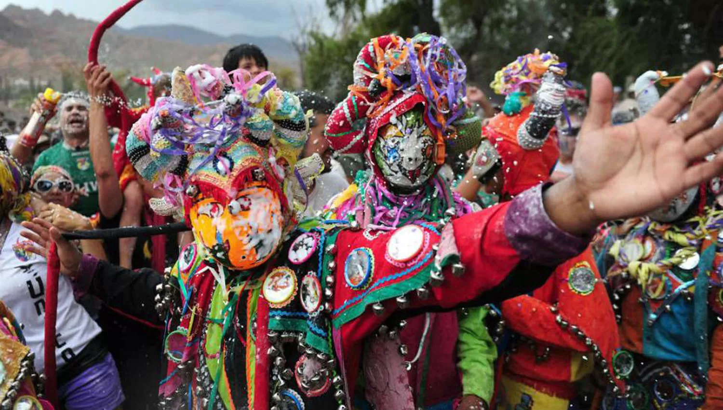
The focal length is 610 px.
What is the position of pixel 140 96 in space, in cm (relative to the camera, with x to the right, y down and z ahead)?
(-611, -300, 1695)

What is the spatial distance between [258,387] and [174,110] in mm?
796

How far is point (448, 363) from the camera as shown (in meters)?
2.33

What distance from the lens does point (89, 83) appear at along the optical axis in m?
3.34

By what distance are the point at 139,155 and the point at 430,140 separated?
1045mm

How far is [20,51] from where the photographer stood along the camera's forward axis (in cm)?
1394

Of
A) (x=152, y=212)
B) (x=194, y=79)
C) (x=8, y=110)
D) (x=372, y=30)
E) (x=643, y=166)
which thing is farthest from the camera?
(x=372, y=30)

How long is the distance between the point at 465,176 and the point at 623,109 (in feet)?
19.1

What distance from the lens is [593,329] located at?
271 centimetres

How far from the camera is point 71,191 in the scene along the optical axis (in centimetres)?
327

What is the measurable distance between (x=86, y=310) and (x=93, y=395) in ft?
1.52

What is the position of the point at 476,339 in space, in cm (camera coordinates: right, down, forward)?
(44, 52, 237)

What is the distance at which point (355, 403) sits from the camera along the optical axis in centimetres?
208

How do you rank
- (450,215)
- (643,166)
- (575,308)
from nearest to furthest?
1. (643,166)
2. (450,215)
3. (575,308)

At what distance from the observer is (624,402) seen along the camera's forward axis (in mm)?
3186

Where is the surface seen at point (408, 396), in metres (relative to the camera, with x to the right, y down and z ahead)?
(0.14, 0.58, 1.88)

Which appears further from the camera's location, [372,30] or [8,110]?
[372,30]

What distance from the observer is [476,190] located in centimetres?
337

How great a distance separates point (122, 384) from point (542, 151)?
2.43 meters

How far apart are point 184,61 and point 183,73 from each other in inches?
1354

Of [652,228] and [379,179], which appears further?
[652,228]

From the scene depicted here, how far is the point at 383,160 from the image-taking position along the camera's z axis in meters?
2.34
